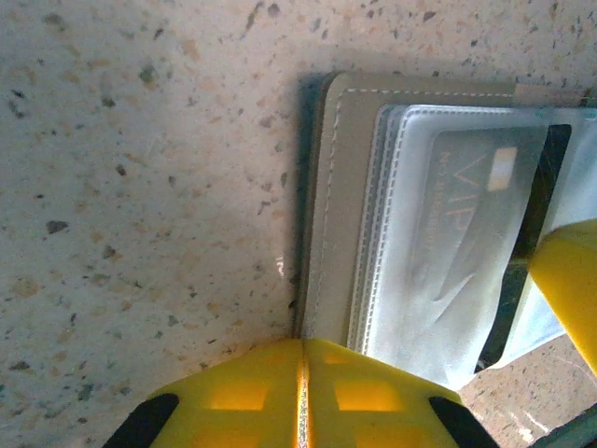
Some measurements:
Determine whether the surface at [480, 249] or the card holder near [340, 187] is closer to the camera. The card holder near [340, 187]
The surface at [386, 139] — depth in m? 0.079 meters
How far does the surface at [450, 21] lie from the point of view of this shot in m? 0.085 meters
Can you tell how far the surface at [48, 370] is from the camera in m? 0.066 meters
What distance is there between the surface at [391, 66] and the card holder near [340, 187] in m? 0.030 meters
does the surface at [391, 66] sit further than 0.2 meters away from the lens No
